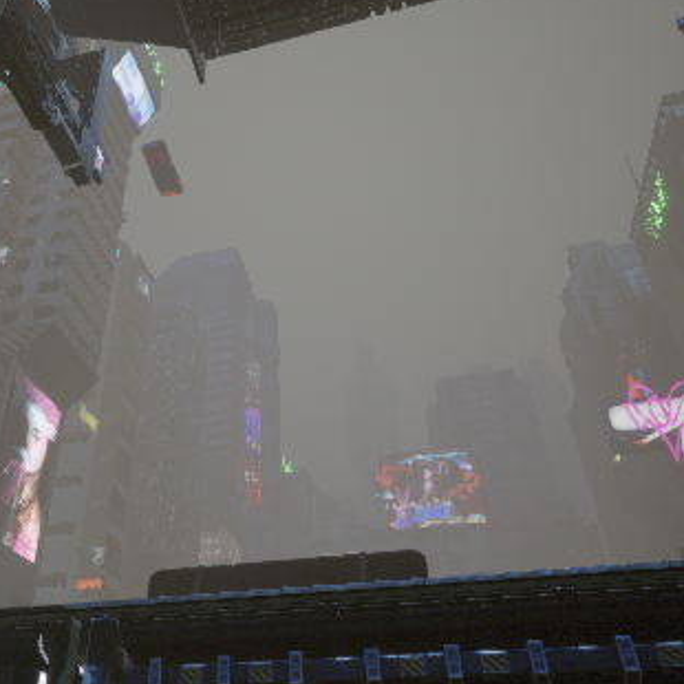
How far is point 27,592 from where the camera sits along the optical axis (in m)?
51.1

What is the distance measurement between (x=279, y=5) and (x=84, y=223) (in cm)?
5175

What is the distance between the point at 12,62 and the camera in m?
16.5

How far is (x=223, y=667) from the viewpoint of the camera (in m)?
12.4

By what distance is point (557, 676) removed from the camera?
1213 cm

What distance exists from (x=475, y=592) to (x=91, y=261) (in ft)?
201

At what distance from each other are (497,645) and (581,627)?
1.39 meters

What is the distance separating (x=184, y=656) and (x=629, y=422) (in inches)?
3163

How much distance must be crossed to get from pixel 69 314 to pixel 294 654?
175ft

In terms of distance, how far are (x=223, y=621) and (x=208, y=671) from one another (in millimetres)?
924

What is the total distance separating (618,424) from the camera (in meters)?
85.5

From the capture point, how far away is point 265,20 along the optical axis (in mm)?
20722

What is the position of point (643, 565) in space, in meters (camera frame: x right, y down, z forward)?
(4.60, 3.59, 12.01)

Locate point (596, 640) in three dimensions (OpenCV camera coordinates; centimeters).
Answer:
(410, 505, 1249)

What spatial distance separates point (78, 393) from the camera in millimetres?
62205

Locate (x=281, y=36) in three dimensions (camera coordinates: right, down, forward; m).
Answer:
(-2.20, -9.78, 23.17)

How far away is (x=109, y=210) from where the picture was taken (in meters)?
73.3

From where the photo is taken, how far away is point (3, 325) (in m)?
57.1
